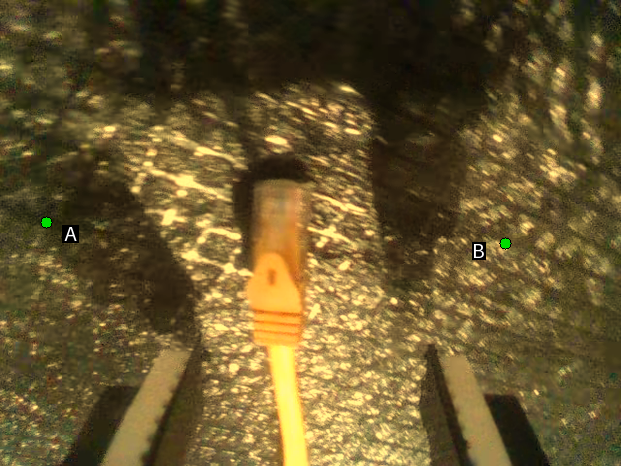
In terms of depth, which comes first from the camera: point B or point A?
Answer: point A
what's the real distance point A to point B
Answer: approximately 107 mm
